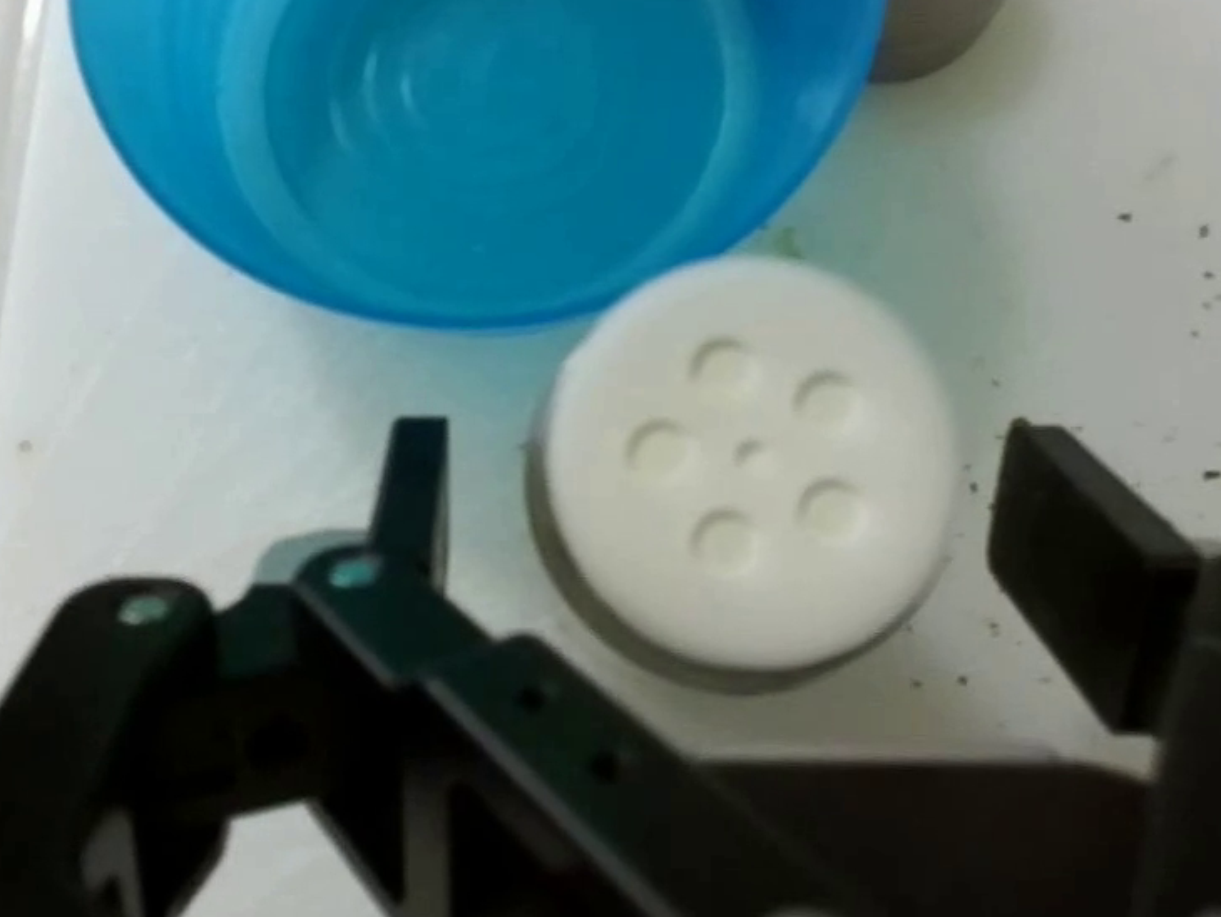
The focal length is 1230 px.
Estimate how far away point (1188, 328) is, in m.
0.206
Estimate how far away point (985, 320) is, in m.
0.207
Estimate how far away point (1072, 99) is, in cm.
21.7
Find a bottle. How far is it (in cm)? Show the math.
Location: (751, 464)
Endpoints: (658, 279), (845, 655)
Apparent size = sqrt((845 - 658)^2 + (655 - 279)^2) = 420 px
Real size: about 3.9 cm
Distance = focal length * real size / apparent size = 1230 * 3.9 / 420 = 11.4 cm
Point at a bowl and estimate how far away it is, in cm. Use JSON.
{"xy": [168, 64], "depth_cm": 19.9}
